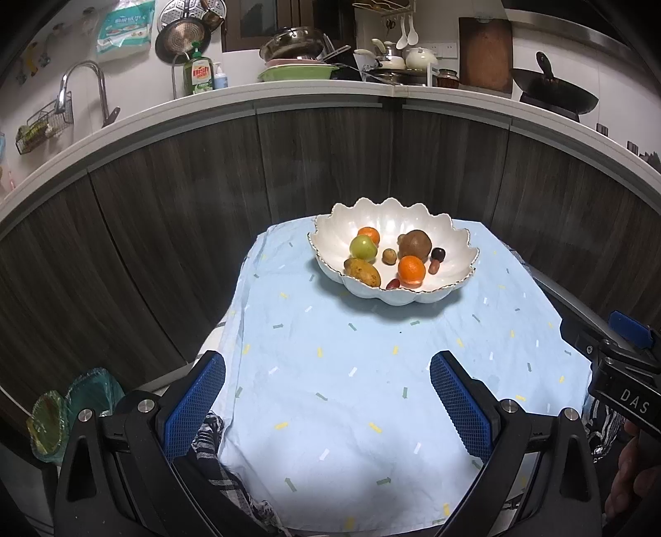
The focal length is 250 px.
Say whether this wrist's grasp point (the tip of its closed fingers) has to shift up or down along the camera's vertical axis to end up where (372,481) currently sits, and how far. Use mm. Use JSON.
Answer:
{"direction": "down", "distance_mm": 157}

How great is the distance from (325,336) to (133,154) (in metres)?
0.51

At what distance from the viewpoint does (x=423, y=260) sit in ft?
1.43

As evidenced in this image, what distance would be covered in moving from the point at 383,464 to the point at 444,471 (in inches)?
2.56

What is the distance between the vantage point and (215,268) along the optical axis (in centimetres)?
61.8

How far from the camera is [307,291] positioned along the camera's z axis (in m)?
0.40

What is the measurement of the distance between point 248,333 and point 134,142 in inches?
17.52

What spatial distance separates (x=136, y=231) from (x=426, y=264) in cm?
60.7

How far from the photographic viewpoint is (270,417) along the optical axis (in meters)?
0.24

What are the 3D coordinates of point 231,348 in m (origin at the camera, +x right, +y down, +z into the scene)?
(-0.126, 0.090, 0.309)

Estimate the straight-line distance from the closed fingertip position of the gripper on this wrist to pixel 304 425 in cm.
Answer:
15.9

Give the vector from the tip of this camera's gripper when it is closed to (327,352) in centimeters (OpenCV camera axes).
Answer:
(0.1, 5.6, 17.8)

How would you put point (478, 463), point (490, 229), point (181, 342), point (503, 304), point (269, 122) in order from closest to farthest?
point (478, 463) < point (503, 304) < point (269, 122) < point (490, 229) < point (181, 342)

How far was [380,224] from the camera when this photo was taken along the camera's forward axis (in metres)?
0.50

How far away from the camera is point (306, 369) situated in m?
0.29

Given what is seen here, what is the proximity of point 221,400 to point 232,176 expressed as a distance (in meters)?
0.47

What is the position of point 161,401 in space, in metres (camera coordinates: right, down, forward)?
(-0.057, 0.042, 0.066)

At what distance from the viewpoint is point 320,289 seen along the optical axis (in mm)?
400

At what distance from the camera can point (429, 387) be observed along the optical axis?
0.26m

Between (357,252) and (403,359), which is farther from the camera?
(357,252)

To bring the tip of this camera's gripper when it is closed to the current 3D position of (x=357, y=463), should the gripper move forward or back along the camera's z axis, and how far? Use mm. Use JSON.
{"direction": "forward", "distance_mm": 69}

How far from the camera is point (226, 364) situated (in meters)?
0.29

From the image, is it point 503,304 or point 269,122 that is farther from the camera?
point 269,122

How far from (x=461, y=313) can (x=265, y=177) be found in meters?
0.52

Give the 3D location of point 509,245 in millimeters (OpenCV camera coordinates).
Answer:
(474, -91, 534)

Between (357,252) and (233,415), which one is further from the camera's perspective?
(357,252)

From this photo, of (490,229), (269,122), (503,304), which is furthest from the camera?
(490,229)
